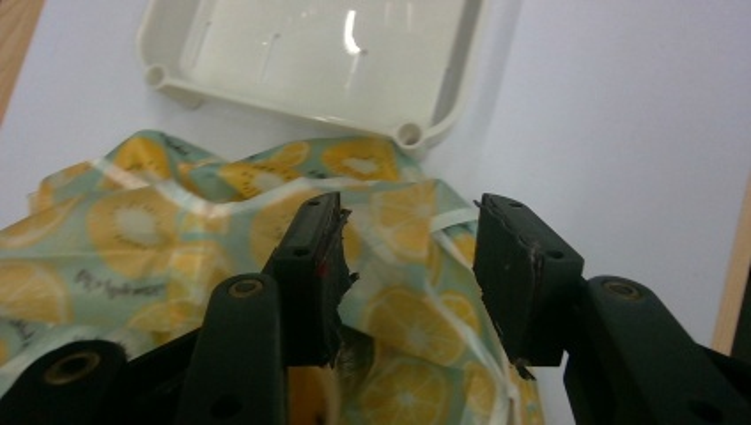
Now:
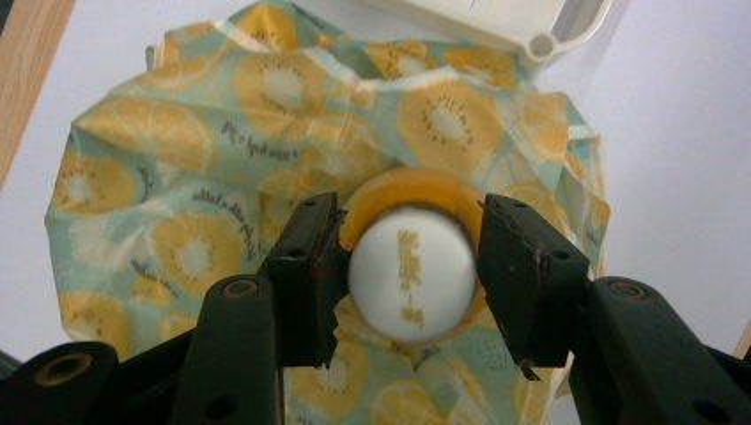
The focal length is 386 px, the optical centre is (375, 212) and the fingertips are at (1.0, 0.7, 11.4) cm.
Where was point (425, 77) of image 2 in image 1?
[279, 191]
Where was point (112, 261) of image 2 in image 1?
out of view
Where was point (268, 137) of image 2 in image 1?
[129, 276]
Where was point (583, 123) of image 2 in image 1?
[465, 205]
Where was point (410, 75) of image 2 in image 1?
[267, 191]
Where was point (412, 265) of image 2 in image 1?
out of view
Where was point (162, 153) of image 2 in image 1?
[10, 314]
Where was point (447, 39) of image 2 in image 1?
[332, 134]
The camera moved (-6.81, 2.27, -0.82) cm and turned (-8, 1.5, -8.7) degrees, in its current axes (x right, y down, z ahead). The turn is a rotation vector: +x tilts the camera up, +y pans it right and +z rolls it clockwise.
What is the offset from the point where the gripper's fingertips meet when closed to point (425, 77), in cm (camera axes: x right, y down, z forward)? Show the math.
In image 1: (279, 191)
Lens distortion: small
Corrected for the turn = (279, 191) rotated by (8, -1.5, 8.7) degrees = (275, 120)
Parallax in x = 275 - 425 = -150 px
Pixels from centre = 275 - 375 = -100 px
Depth = (focal length * move right - pixels from centre * move ahead) / parallax = (386 * (-6.81) - (-100) * (-0.82)) / (-150) = (-2628.66 - 82) / (-150) = -2710.66 / (-150) = 18.1 cm
Right of the camera = (x - centre x) * depth / focal length = (425 - 375) * 18.1 / 386 = 2.3 cm
Down from the camera = (y - centre y) * depth / focal length = (77 - 212) * 18.1 / 386 = -6.3 cm
Offset = (right, down, depth) - fingertips = (2.3, -6.3, 18.1) - (1.0, 0.7, 11.4) = (1.3, -7.0, 6.7) cm
Is that point where the fingertips would close? no
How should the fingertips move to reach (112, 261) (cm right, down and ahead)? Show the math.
In image 1: out of view, so can't triangulate
Estimated depth: about 18.5 cm
Right of the camera: about -12.8 cm
Down from the camera: about 2.3 cm
Offset = (right, down, depth) - fingertips = (-12.8, 2.3, 18.5) - (1.0, 0.7, 11.4) = (-13.8, 1.6, 7.1) cm
Is that point where the fingertips would close? no
